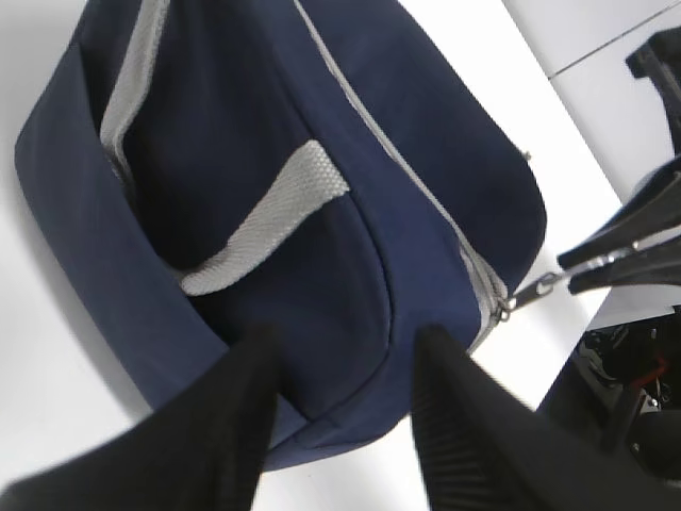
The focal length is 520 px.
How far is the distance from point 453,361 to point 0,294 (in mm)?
310

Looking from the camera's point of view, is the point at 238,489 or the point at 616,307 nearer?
the point at 238,489

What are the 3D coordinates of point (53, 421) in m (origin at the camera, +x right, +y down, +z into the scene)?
(-0.167, 0.107, 0.308)

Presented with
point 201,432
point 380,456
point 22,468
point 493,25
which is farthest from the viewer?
point 493,25

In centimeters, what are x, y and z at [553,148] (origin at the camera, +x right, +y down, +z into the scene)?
(27.8, -11.6, 68.6)

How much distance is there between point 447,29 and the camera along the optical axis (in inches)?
25.17

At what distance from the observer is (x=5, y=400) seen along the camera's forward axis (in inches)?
11.75

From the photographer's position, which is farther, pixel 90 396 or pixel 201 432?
pixel 90 396

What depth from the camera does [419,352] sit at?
0.363 ft

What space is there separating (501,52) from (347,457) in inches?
21.34

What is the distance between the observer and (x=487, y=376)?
94mm

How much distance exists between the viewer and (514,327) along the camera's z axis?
21.49 inches

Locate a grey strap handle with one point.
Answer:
(265, 224)

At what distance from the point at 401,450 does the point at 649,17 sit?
22.49 inches

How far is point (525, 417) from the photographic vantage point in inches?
3.16

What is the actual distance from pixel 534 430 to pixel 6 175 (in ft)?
1.180

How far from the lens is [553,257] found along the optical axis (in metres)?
0.611

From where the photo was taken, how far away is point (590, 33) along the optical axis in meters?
0.677
